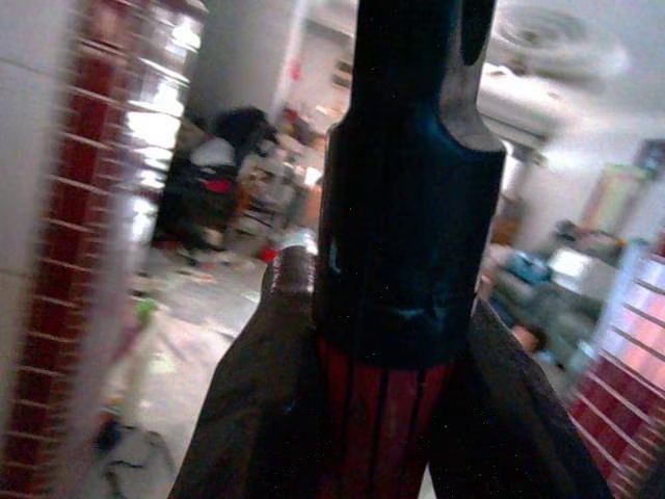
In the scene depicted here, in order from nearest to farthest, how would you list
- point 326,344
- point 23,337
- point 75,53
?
point 326,344
point 75,53
point 23,337

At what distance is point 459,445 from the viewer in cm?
5.9

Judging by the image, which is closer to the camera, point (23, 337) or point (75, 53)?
point (75, 53)

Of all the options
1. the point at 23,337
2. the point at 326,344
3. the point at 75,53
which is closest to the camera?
the point at 326,344

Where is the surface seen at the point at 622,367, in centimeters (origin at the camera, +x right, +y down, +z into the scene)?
(51.7, 21.2, 76.0)

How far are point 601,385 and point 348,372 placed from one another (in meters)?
0.92

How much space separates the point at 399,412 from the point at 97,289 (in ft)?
1.78

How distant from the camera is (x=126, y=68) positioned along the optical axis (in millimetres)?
438

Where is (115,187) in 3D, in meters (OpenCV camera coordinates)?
(-0.249, -0.070, 0.479)

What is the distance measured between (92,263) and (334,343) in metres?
0.52

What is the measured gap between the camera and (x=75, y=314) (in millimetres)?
506

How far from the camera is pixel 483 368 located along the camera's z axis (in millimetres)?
59

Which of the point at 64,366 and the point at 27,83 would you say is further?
the point at 64,366

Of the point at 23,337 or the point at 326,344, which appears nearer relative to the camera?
the point at 326,344

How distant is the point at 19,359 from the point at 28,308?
7.0cm

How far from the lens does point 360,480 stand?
0.07 metres

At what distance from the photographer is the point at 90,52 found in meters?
0.42

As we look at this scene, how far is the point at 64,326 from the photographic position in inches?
20.03

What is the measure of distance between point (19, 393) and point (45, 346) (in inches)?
2.92

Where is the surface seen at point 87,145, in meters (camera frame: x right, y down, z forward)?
(-0.263, -0.111, 0.449)

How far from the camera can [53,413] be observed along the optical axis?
0.54 meters

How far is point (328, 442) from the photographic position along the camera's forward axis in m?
0.07

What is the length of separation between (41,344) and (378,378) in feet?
1.92
